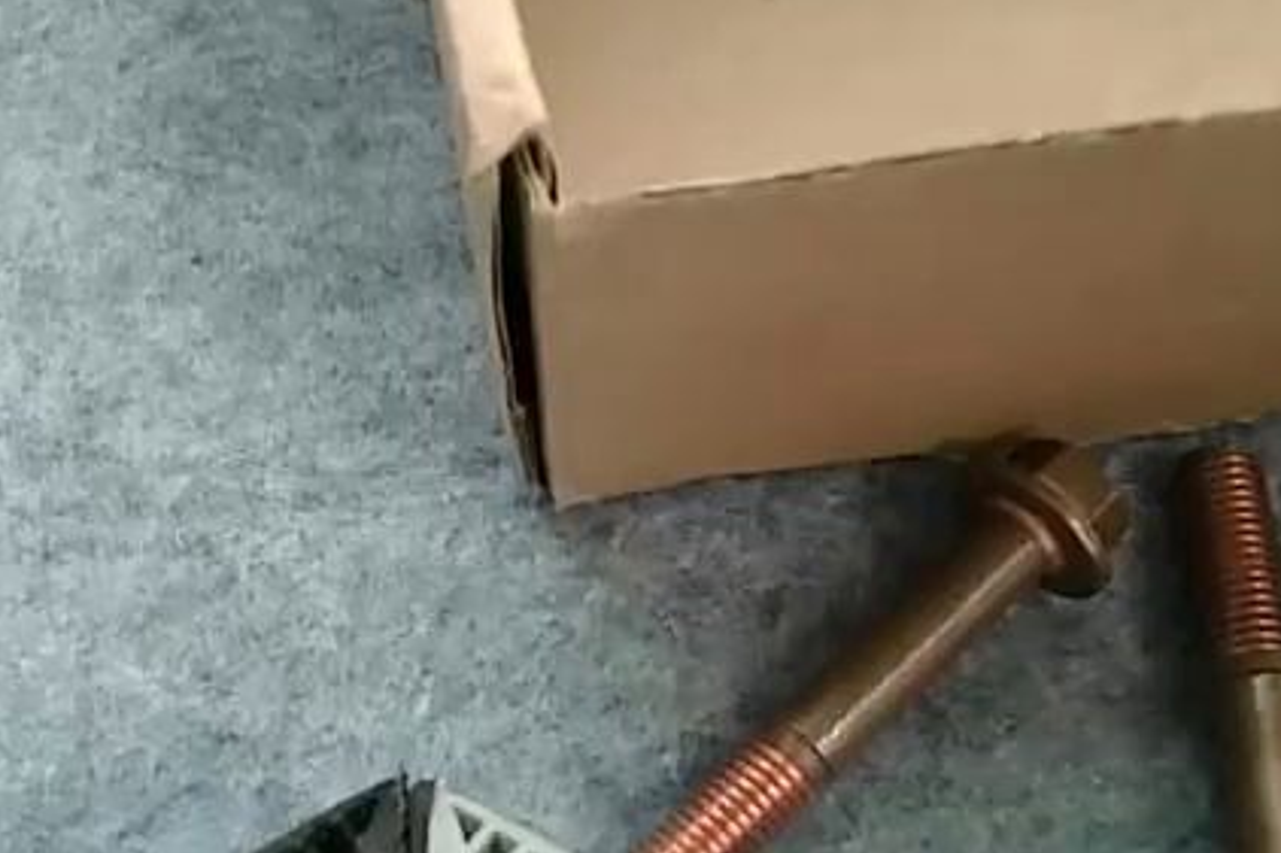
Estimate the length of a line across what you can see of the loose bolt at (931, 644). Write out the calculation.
Real size ≈ 5.6 cm
Endpoints: (752, 849), (1094, 459)
Apparent size = sqrt((1094 - 752)^2 + (849 - 459)^2) = 519 px
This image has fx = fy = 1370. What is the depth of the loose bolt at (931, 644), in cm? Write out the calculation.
Distance from the camera = focal length * real size / apparent size = 1370 * 5.6 / 519 = 14.8 cm
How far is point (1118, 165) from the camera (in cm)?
10.9
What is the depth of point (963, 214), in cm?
11.4
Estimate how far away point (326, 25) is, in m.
0.19
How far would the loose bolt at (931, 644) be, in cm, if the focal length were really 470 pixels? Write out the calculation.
Distance from the camera = focal length * real size / apparent size = 470 * 5.6 / 519 = 5.1 cm
